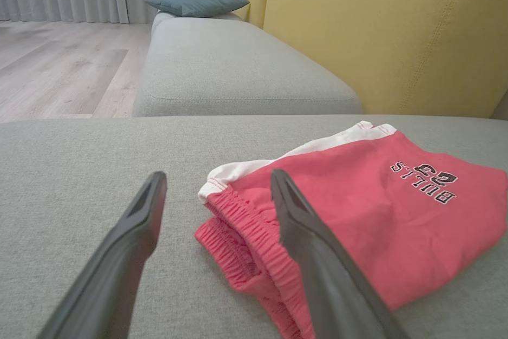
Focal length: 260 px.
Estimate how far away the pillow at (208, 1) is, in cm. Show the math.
Actual size ~ 65.0 cm
Edge pixels: (146, 1), (249, 1)
Apparent size = 249 - 146 = 103 px
Depth = focal length * actual size / apparent size = 260 * 65.0 / 103 = 164.1 cm
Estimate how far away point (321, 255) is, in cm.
6.9
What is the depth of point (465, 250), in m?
0.185
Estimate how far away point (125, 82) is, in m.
1.565
